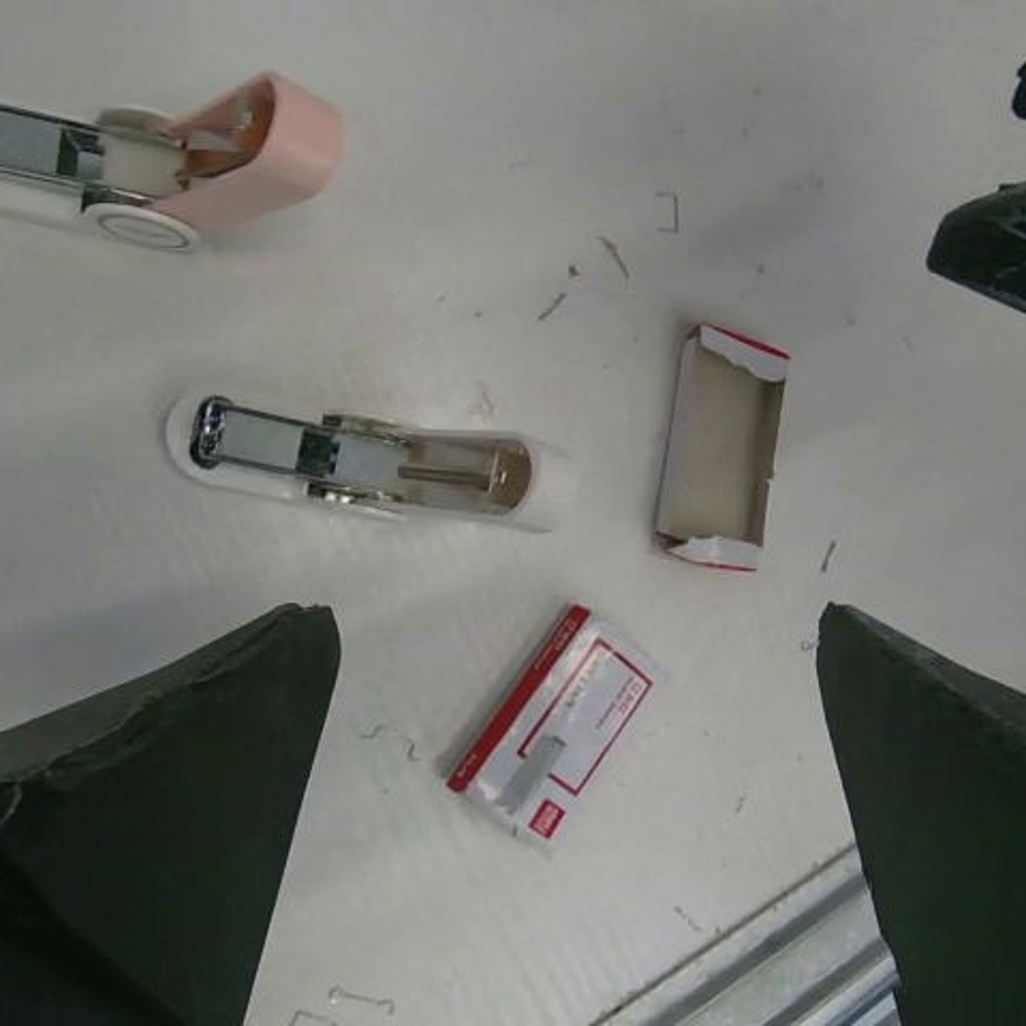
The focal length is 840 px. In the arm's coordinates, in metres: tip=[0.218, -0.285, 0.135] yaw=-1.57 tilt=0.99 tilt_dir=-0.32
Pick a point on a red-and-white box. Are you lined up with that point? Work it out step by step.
Red-and-white box: at (529, 770)
Going straight down, the gripper lands at: (411, 595)
Gap right in the picture ≈ 0.032 m
Gap up in the picture ≈ -0.051 m
Picture right, in the arm's axes = (cos(yaw), sin(yaw)) = (cos(-1.57), sin(-1.57)) = (0.001, -1.000)
Picture up, in the arm's axes = (-sin(yaw), cos(yaw)) = (1.000, 0.001)
Move = gap right × picture right + gap up × picture up = 0.032 × (0.001, -1.000) + (-0.051) × (1.000, 0.001) = (-0.051, -0.032) m
Target = tip + move = (0.218, -0.285) + (-0.051, -0.032) = (0.167, -0.317) m
Distance to move = √((-0.051)² + (-0.032)²) = 0.060 m
Lined up (within 0.02 m)? 0.060 ≥ 0.02, so no
